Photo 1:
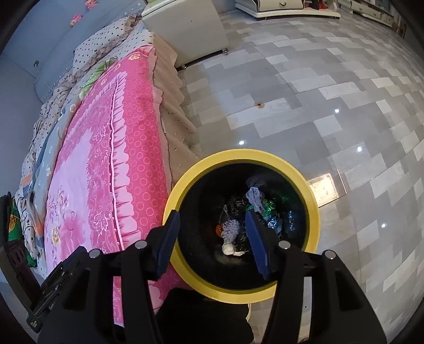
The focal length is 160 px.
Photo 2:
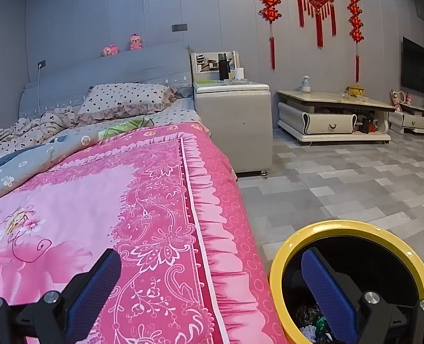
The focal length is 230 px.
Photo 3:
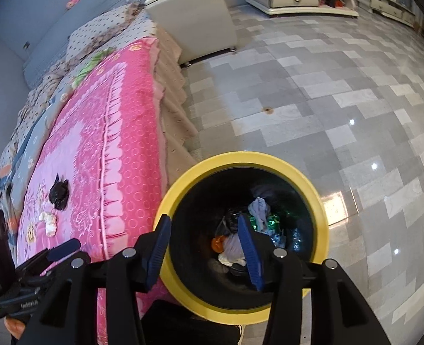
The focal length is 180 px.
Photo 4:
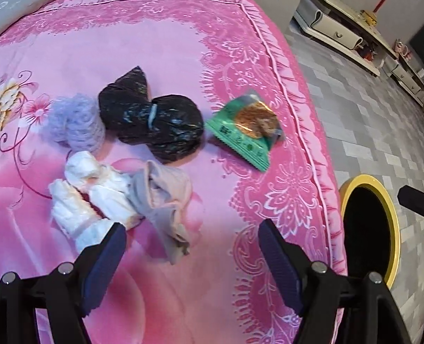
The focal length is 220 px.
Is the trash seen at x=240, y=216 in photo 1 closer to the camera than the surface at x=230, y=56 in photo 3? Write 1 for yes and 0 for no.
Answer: 1
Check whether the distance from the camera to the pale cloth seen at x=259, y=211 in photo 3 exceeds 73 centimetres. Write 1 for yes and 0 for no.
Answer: 0
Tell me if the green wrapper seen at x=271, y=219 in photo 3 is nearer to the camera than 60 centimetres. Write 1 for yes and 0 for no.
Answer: 1
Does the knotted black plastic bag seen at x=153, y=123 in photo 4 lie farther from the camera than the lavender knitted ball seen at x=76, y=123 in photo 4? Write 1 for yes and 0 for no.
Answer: 1
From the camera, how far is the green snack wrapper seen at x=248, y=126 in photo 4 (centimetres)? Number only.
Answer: 22.0
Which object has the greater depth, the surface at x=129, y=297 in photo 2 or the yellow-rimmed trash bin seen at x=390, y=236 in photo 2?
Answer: yellow-rimmed trash bin seen at x=390, y=236 in photo 2
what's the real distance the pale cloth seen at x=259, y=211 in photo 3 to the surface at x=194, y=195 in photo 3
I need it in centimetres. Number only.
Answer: 17.8
